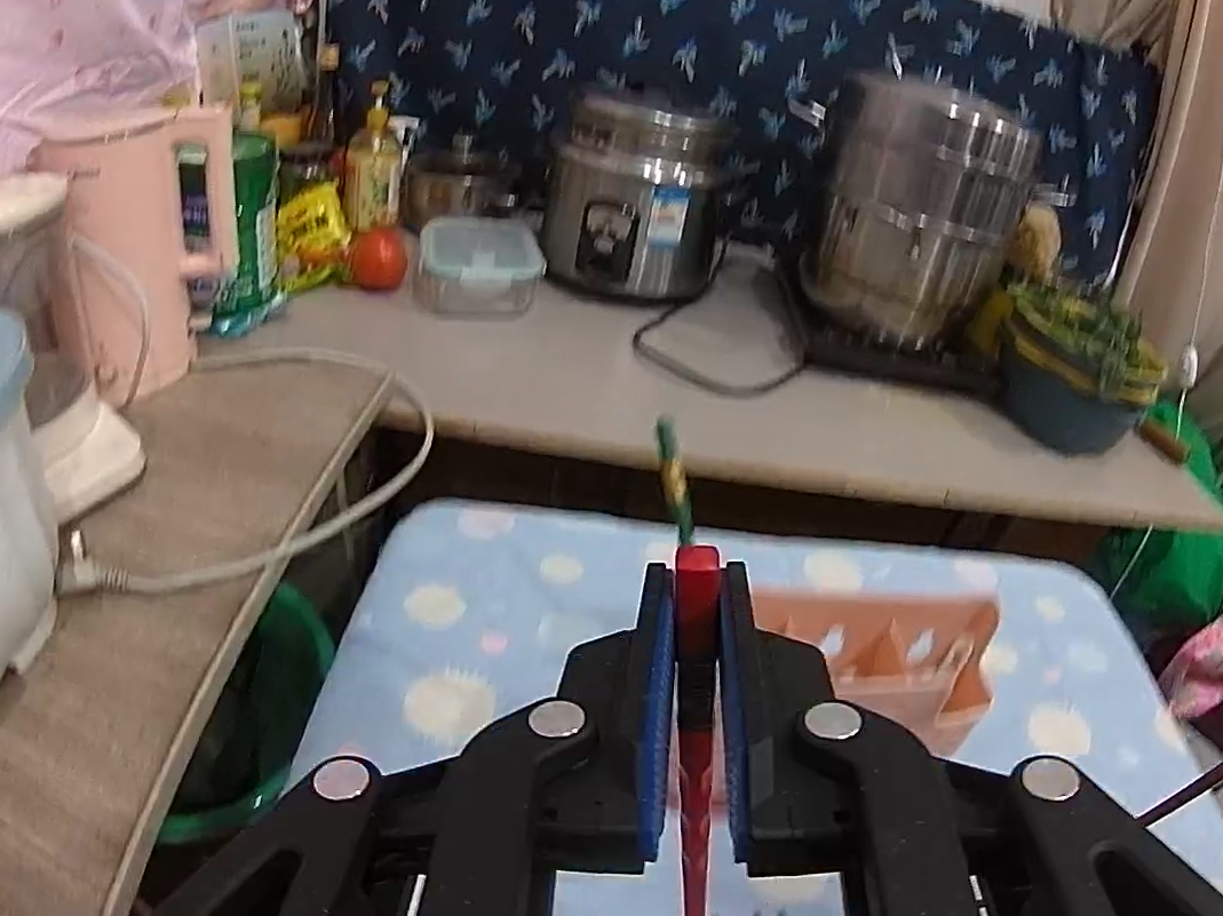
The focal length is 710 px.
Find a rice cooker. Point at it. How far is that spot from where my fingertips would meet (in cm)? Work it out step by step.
Where the fingertips would meet: pixel (694, 581), depth ≈ 13.1 cm
Rice cooker: pixel (637, 213), depth ≈ 83.6 cm
Forward = object depth - fingertip depth = 83.6 - 13.1 = 70.5 cm
Right of the fingertips ≈ -7.1 cm
Down from the fingertips ≈ -26.0 cm
Distance = √(forward² + right² + down²) = √(70.5² + (-7.1)² + (-26.0)²) = 75.5 cm
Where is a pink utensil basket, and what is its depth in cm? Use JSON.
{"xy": [878, 647], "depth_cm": 38.5}
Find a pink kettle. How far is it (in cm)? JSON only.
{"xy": [145, 241], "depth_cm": 44.7}
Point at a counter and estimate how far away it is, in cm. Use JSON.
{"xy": [580, 379], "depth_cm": 73.4}
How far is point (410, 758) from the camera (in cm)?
36.6
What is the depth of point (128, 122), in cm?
39.4
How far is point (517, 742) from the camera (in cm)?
6.9
